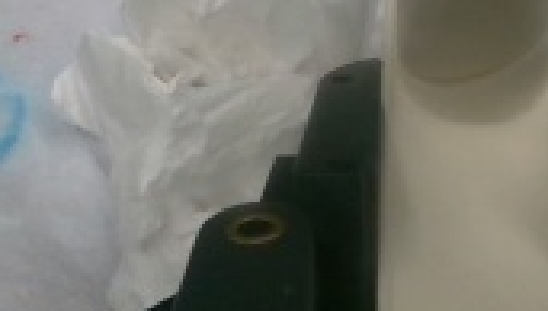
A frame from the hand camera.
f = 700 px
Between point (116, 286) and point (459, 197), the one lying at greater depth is point (116, 286).
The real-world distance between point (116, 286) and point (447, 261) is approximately 119 mm.
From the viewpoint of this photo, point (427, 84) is 95 mm away.
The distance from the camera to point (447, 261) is 79 mm.
